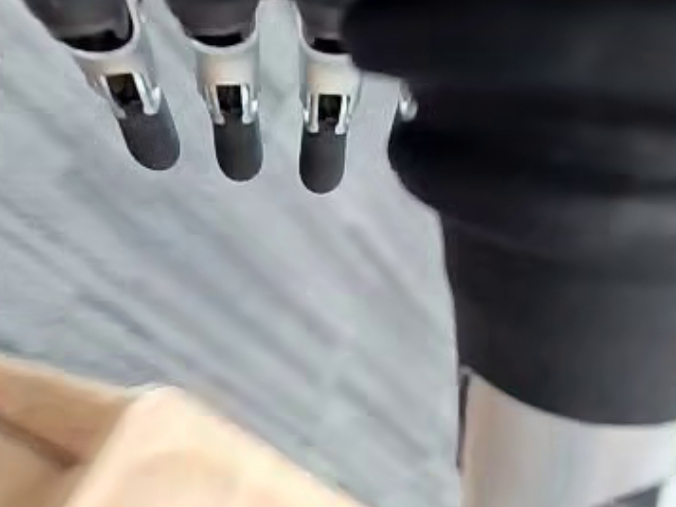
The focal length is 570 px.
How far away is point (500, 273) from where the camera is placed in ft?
0.195

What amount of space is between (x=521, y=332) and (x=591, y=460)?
19mm

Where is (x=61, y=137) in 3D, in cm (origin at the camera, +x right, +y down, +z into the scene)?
(-28.3, -11.8, 58.6)

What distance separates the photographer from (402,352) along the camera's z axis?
102.9cm

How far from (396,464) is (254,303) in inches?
18.14

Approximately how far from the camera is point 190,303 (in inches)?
27.70

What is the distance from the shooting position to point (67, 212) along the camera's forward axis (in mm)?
589

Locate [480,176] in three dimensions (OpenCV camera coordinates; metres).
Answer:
(0.013, -0.007, 0.053)

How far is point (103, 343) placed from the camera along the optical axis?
0.618m

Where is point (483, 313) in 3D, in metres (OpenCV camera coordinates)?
(0.016, 0.007, 0.064)

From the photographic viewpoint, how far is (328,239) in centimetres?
88.2

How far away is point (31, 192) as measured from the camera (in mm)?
563

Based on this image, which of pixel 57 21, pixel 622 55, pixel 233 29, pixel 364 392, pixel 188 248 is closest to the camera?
pixel 622 55

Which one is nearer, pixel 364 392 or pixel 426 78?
pixel 426 78

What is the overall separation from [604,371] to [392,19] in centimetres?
4.1

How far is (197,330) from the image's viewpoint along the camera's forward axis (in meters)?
0.711

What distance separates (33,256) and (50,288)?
37 mm

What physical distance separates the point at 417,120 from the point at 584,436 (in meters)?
0.039

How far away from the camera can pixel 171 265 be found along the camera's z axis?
0.682 metres

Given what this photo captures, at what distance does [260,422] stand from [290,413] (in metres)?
0.057

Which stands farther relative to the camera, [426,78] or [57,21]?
[57,21]

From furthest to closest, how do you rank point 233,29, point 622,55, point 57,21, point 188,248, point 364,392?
point 364,392, point 188,248, point 233,29, point 57,21, point 622,55

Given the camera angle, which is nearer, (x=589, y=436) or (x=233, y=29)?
(x=589, y=436)
